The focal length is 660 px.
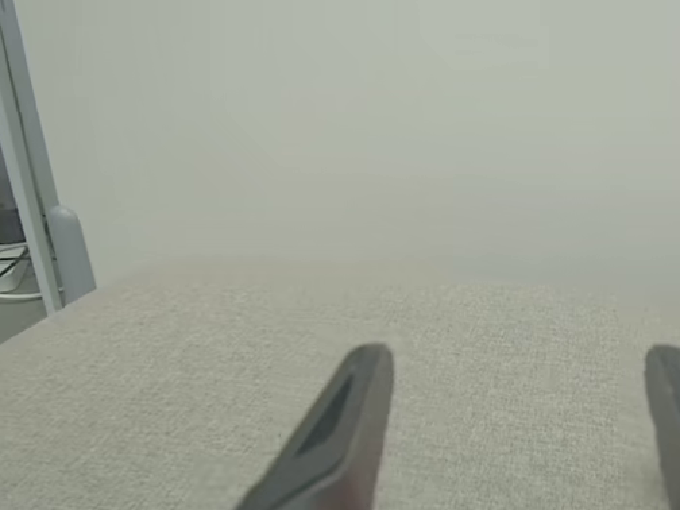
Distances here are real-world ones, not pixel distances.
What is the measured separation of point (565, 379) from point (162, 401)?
7.76 inches

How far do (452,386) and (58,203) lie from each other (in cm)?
79.6

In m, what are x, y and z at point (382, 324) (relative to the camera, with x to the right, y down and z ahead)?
(0.025, 0.041, 0.399)

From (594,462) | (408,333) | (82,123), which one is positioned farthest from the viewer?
(82,123)

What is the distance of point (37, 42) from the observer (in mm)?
905

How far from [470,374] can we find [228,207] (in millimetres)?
598

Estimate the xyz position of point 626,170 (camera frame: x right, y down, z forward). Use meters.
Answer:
(0.299, -0.093, 0.664)

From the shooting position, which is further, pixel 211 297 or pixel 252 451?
pixel 211 297

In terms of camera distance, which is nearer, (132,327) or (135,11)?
(132,327)

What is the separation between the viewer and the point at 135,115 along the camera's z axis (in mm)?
891

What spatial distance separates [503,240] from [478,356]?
0.422 m

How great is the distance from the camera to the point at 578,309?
0.398m

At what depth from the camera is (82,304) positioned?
0.488m

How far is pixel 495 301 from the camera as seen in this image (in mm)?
417

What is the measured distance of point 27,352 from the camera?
0.425 meters

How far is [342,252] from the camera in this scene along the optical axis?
850mm

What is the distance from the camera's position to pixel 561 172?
69.6 cm

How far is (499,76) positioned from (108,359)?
0.472 metres

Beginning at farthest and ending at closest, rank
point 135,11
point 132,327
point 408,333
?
point 135,11 > point 132,327 > point 408,333

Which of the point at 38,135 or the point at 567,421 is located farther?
the point at 38,135

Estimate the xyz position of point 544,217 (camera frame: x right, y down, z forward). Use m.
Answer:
(0.225, -0.044, 0.723)

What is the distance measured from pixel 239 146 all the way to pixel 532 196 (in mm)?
348

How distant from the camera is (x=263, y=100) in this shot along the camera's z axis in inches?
31.95
